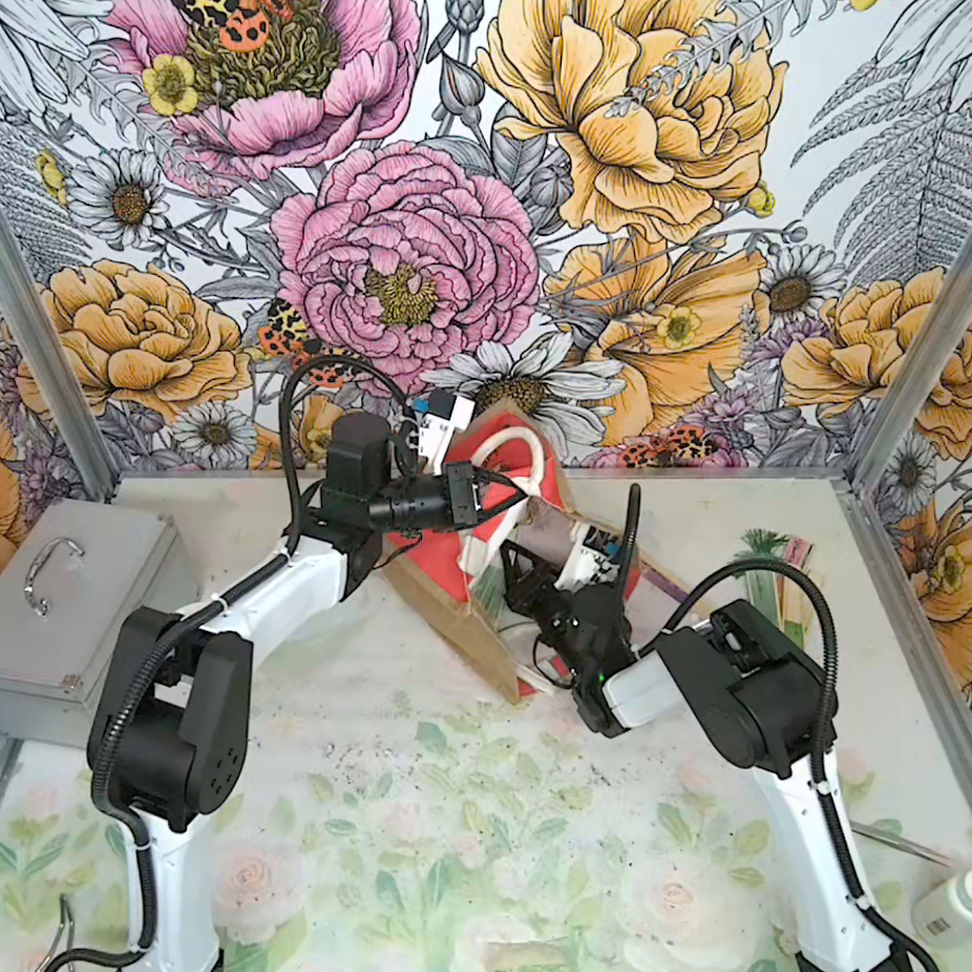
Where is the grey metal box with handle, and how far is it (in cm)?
(99, 567), 92.4 cm
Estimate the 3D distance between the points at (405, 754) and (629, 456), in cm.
60.4
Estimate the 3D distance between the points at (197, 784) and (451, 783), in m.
0.44
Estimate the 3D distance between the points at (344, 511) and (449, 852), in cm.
39.4
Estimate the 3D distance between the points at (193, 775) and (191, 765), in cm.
0.6
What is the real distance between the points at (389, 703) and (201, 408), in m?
0.53
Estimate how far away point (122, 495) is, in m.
1.23
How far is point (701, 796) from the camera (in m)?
0.91
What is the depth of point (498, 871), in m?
0.86
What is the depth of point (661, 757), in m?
0.94
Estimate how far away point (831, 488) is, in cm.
122.9
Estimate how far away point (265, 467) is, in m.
1.27
